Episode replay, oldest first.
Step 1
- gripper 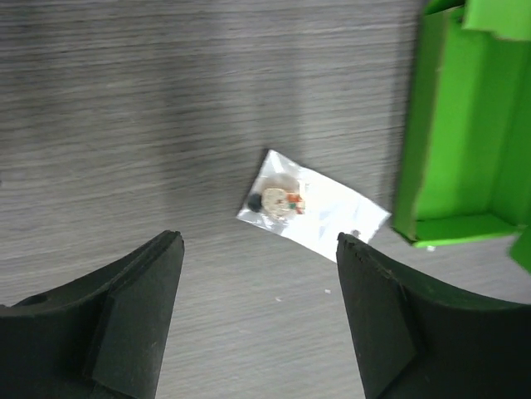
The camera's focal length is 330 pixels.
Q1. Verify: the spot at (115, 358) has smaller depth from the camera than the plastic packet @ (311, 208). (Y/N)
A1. Y

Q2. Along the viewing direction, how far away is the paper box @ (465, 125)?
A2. Looks like 0.202 metres.

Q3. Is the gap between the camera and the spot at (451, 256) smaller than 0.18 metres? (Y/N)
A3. N

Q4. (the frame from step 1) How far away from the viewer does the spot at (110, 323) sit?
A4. 0.078 metres or so.

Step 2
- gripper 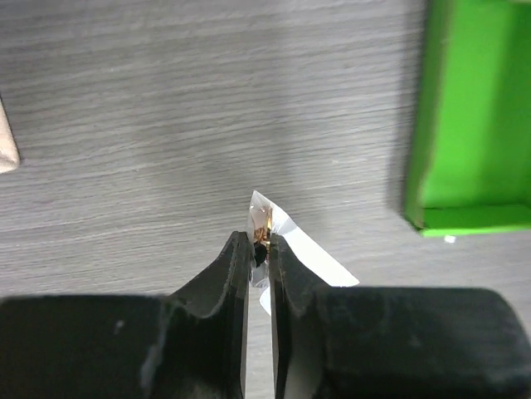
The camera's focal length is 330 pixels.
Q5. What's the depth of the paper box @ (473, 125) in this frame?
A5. Looks like 0.185 metres.

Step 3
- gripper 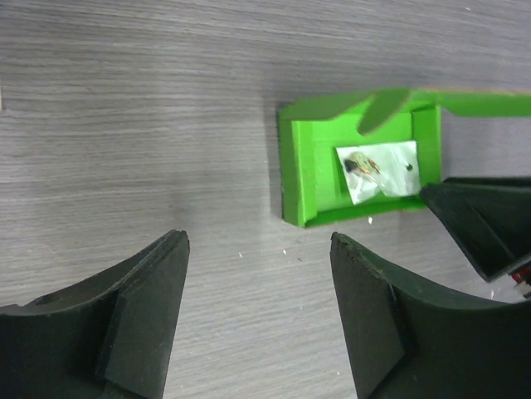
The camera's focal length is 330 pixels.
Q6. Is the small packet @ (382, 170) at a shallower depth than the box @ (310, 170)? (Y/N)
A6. N

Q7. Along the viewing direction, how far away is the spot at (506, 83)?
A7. The spot at (506, 83) sits about 0.311 metres away.

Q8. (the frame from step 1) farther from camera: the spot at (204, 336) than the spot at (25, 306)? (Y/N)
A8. Y

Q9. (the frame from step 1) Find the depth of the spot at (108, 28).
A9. It's about 0.144 metres away.

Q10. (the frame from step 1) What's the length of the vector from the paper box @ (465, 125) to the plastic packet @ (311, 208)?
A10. Estimated: 0.110 metres.

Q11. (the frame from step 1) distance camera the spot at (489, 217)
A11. Looks like 0.222 metres.

